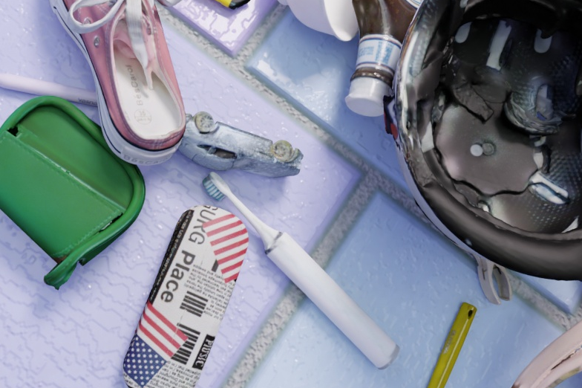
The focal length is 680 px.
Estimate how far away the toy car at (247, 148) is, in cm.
58.2
